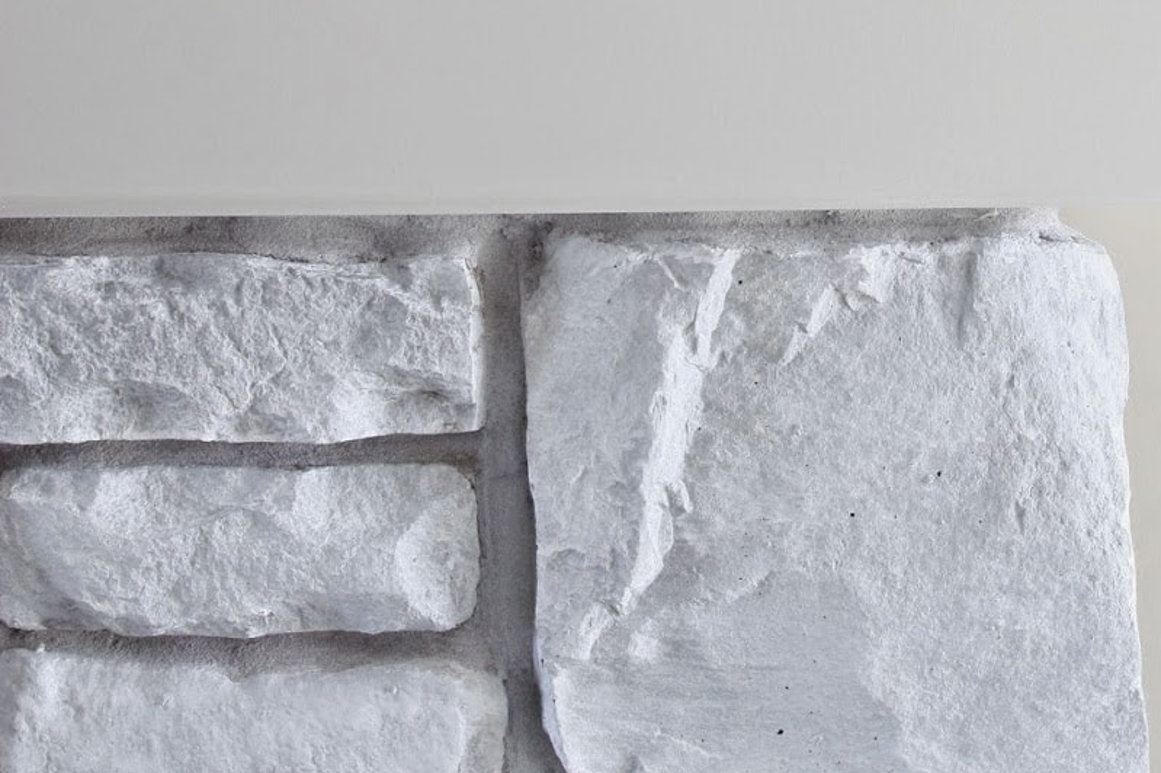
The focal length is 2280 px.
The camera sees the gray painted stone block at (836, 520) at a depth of 38.9 in.
